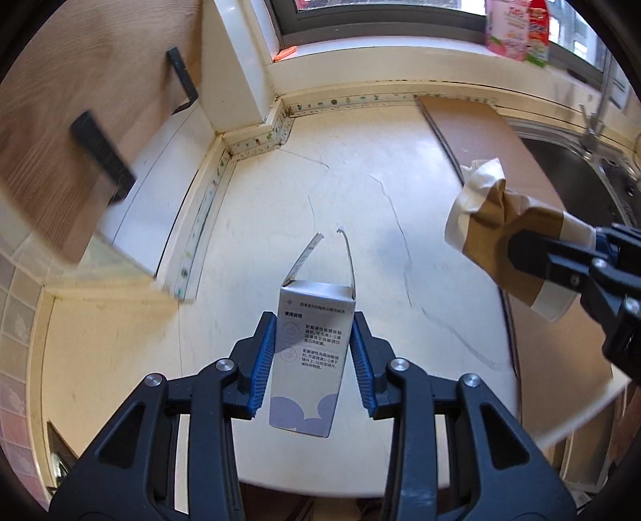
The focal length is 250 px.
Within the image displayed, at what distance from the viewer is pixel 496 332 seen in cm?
16.5

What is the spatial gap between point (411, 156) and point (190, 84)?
0.29m

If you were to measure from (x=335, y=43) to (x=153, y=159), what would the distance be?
1.296 feet

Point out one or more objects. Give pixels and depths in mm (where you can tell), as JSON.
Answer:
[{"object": "small carton", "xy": [310, 352], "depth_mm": 100}, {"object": "window", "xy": [379, 16]}, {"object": "cracked countertop", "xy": [361, 192], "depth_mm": 277}]

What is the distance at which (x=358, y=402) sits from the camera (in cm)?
16.6

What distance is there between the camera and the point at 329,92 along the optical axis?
385 mm

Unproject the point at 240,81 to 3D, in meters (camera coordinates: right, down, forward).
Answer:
(-0.109, -0.251, 0.291)

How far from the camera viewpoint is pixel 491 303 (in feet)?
0.59

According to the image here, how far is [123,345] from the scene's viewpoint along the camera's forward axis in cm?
23.4

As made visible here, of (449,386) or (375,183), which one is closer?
(449,386)

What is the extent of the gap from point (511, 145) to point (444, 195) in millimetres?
192

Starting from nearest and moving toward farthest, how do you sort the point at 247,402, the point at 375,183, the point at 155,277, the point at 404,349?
1. the point at 247,402
2. the point at 404,349
3. the point at 155,277
4. the point at 375,183

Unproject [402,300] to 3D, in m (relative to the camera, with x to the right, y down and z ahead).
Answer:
(0.077, 0.042, 0.203)

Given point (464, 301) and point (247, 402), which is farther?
point (464, 301)

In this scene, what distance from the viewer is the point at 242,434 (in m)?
0.17

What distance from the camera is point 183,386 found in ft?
0.21

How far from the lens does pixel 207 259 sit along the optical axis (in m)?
0.27

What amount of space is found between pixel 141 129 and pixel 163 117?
4.7 cm
